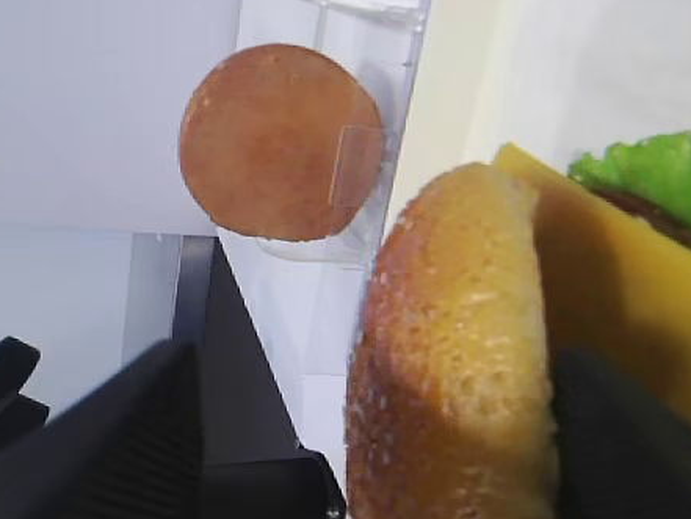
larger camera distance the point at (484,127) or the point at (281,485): point at (281,485)
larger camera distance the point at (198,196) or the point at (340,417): point at (340,417)
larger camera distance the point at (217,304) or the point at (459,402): point at (217,304)
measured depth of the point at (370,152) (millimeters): 362
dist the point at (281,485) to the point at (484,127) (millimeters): 272
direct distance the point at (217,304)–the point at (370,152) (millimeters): 514
